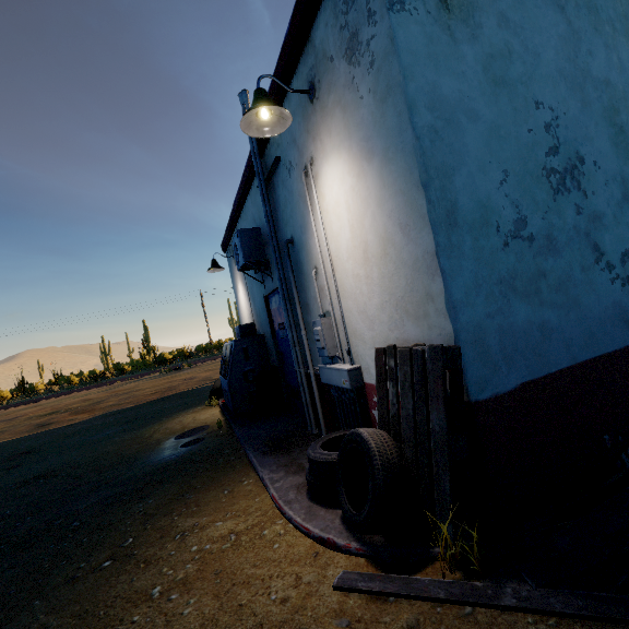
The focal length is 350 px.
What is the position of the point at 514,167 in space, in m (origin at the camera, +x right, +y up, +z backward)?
(1.38, 1.01, -2.41)

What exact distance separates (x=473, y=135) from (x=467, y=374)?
5.09ft

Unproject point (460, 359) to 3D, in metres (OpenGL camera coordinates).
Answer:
(0.87, -0.27, -2.07)

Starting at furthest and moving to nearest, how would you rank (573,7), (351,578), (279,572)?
(573,7), (279,572), (351,578)

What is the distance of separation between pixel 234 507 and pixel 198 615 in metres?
1.28

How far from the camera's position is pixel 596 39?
2.86 metres

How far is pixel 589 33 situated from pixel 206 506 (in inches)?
213

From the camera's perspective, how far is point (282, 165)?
173 inches

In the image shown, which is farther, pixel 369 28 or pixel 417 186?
pixel 369 28

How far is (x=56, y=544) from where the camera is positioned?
3603 millimetres

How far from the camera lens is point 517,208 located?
7.80 ft

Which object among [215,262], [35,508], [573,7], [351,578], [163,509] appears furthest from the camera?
[215,262]

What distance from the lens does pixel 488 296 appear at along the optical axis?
2.22 metres

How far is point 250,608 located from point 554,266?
2940mm

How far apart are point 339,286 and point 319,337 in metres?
0.67

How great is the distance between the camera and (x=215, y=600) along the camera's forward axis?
2146 mm

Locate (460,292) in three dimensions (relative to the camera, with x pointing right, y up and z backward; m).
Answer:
(0.90, 0.14, -2.15)

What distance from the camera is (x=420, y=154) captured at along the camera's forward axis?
214 cm

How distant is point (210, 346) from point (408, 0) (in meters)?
45.1

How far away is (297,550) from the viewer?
245 centimetres

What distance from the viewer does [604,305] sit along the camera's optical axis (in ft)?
8.51

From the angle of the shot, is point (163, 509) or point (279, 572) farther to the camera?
point (163, 509)
